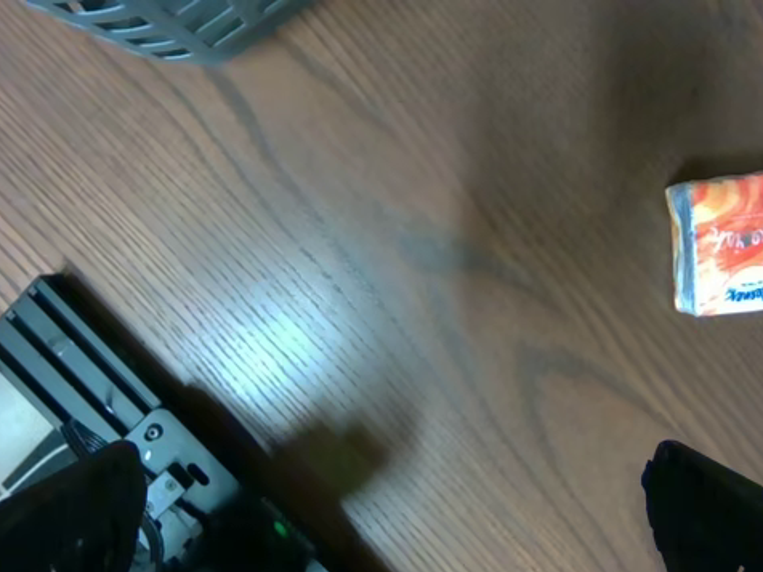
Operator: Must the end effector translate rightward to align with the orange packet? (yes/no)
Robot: Yes
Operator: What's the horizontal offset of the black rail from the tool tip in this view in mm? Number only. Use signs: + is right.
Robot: -163
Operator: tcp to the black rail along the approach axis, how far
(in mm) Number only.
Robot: 175
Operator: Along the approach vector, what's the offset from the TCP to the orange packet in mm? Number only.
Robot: 184
